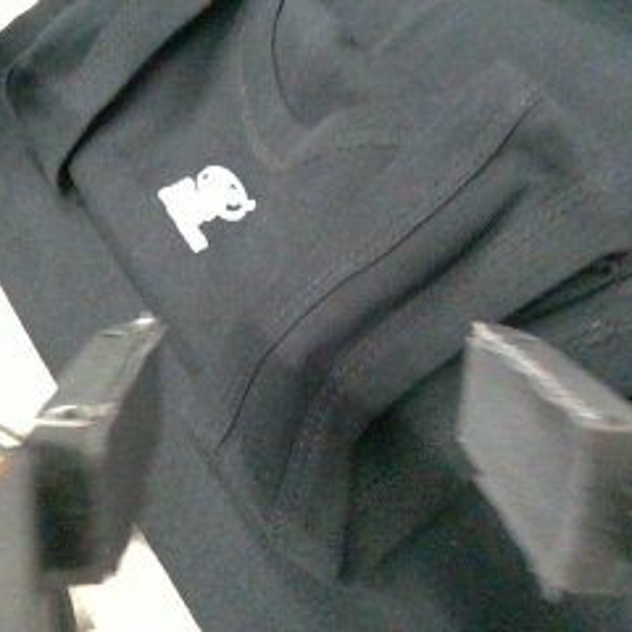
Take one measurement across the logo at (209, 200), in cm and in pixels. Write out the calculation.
True span ≈ 2.3 cm
Edge pixels: (176, 223), (237, 182)
Span in pixels = sqrt((237 - 176)^2 + (223 - 182)^2) = 73 px
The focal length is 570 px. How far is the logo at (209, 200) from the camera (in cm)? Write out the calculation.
Distance from the camera = focal length * true span / span in pixels = 570 * 2.3 / 73 = 18.0 cm
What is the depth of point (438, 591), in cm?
12.6
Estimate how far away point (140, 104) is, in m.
0.194
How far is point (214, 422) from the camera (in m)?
0.141
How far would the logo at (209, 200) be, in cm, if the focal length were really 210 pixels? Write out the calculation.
Distance from the camera = focal length * true span / span in pixels = 210 * 2.3 / 73 = 6.6 cm
